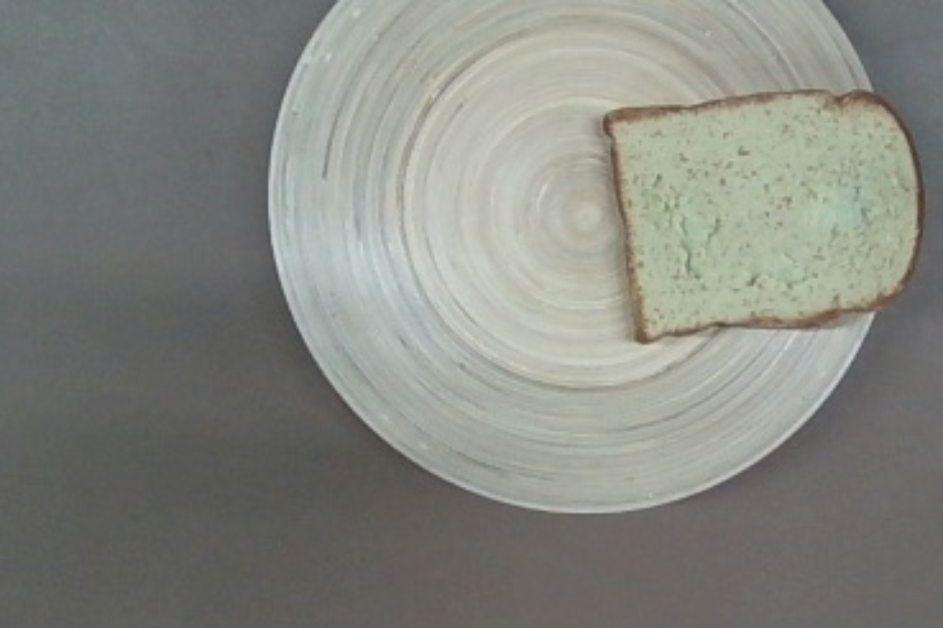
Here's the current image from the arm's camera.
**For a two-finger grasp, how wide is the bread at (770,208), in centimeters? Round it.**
about 14 cm

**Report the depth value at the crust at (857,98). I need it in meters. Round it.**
about 0.45 m

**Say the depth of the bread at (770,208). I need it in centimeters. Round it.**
about 47 cm

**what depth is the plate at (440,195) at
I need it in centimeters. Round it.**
about 51 cm

